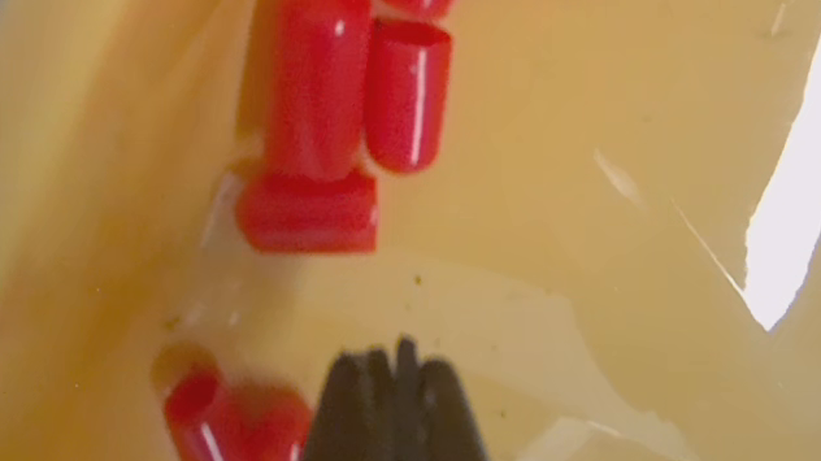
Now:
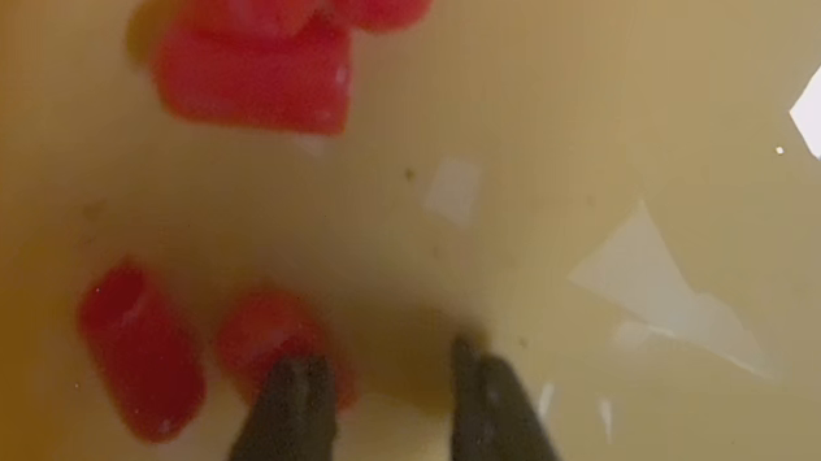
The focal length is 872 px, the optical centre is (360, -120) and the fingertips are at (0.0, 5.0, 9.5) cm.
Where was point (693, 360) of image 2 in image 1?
[629, 452]
